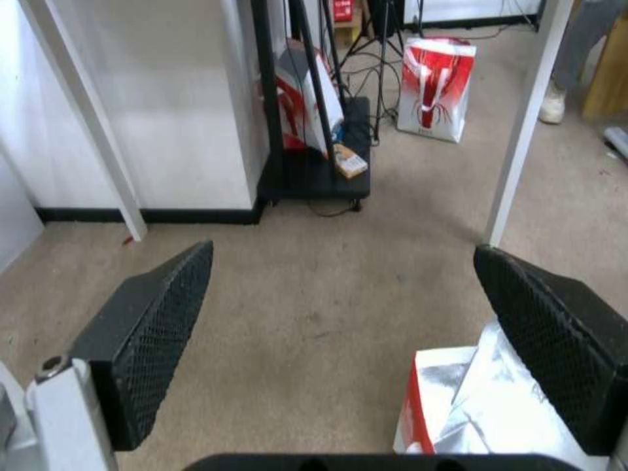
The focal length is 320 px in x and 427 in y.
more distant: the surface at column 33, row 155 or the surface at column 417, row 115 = the surface at column 417, row 115
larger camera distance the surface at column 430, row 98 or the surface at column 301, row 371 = the surface at column 430, row 98
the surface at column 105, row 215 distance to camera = 1.23 m
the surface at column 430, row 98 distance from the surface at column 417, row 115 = 0.09 m
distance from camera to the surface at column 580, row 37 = 1.29 m
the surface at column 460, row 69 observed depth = 1.28 m
